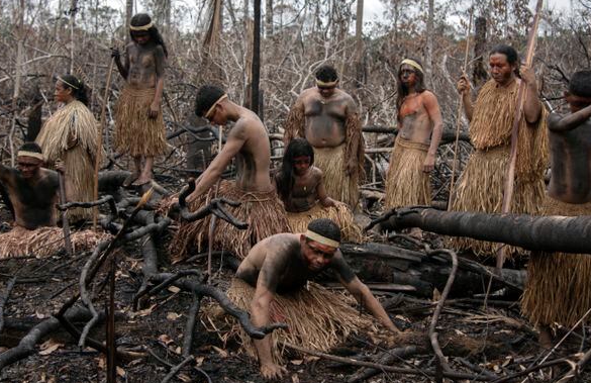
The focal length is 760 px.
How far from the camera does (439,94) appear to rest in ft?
49.6

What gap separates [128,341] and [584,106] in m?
3.10

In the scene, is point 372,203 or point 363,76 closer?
point 372,203

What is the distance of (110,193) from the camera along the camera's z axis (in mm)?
7825

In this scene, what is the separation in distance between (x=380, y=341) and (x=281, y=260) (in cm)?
85

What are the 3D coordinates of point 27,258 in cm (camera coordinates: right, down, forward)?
(-218, 54, 619)

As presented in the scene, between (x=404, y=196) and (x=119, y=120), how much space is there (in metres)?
2.98

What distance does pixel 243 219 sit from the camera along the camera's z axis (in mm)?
5835

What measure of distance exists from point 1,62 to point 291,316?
447 inches

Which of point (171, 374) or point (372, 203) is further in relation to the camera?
point (372, 203)

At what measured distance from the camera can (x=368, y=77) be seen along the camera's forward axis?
15.8m

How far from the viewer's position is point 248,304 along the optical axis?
4761 mm

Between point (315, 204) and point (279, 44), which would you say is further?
point (279, 44)

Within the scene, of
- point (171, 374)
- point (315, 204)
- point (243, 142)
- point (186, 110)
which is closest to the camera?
point (171, 374)

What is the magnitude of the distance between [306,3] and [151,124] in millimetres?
8273

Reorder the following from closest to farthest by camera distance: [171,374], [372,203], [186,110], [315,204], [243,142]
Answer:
[171,374] < [243,142] < [315,204] < [372,203] < [186,110]

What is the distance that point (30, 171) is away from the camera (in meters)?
6.39

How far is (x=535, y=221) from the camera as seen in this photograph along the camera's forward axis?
3.94 m

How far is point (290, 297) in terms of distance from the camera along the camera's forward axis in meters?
4.90

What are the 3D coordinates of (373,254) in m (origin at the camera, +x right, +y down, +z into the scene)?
(0.60, 0.48, 5.83)

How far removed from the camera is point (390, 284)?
5785 mm

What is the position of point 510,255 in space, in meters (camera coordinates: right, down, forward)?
(1.70, 0.50, 5.97)

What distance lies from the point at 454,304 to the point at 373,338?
1041mm
